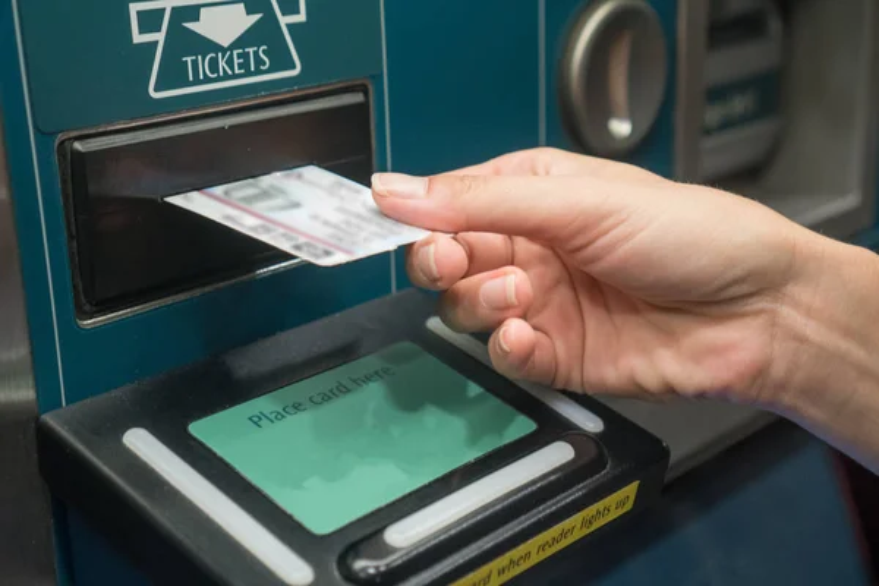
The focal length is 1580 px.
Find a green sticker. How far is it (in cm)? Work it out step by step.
Position in the image: (359, 434)
Edge pixels: (221, 457), (529, 419)
Apparent size = sqrt((529 - 221)^2 + (457 - 419)^2) = 310 px
Actual size: about 8.8 cm
Distance from the camera = focal length * actual size / apparent size = 1580 * 8.8 / 310 = 44.9 cm
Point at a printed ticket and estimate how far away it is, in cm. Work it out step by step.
Position in the image: (303, 216)
Edge pixels: (166, 198), (427, 233)
Apparent size = sqrt((427 - 166)^2 + (233 - 198)^2) = 263 px
Actual size: about 7.5 cm
Distance from the camera = focal length * actual size / apparent size = 1580 * 7.5 / 263 = 45.1 cm
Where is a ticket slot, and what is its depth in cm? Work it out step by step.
Position in the image: (185, 161)
Edge pixels: (71, 255), (366, 106)
Apparent size = sqrt((366 - 71)^2 + (255 - 106)^2) = 330 px
Actual size: about 9.6 cm
Distance from the camera = focal length * actual size / apparent size = 1580 * 9.6 / 330 = 46.0 cm
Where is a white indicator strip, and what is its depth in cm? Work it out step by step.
Position in the image: (476, 495)
Edge pixels: (386, 541), (572, 447)
Apparent size = sqrt((572 - 386)^2 + (541 - 447)^2) = 208 px
Actual size: about 5.6 cm
Distance from the camera = focal length * actual size / apparent size = 1580 * 5.6 / 208 = 42.5 cm
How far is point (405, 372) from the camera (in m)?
0.480
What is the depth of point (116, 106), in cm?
43.5
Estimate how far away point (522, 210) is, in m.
0.462
